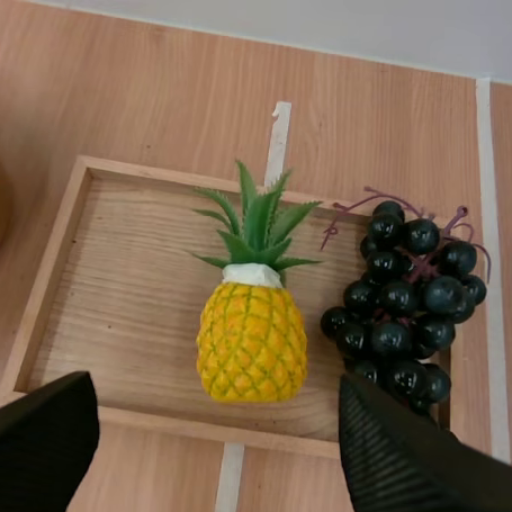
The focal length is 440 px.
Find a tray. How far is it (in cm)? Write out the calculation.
Location: (120, 292)
Edges: (167, 431), (211, 178)
Span in the image = √((211 − 167)² + (431 − 178)²) = 257 px
True span ≈ 15.8 cm
Depth = focal length × true span ÷ span in the image = 440 × 15.8 ÷ 257 = 27.1 cm
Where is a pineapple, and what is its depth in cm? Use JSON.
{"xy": [250, 338], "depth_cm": 21.4}
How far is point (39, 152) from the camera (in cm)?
31.1
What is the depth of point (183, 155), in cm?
32.0
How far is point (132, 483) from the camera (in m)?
0.25
